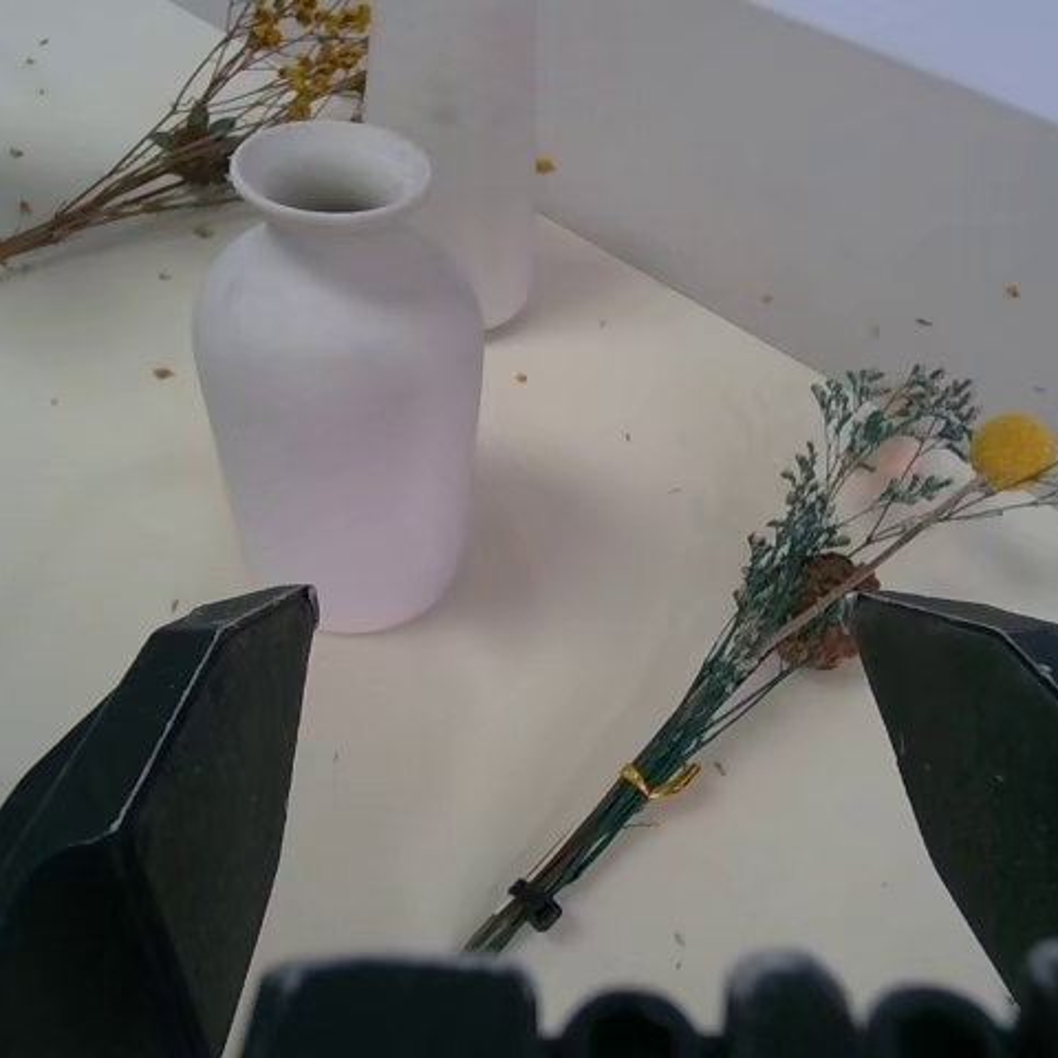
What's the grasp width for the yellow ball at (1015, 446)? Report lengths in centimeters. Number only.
2.7
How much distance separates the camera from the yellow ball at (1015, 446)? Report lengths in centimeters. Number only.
30.1
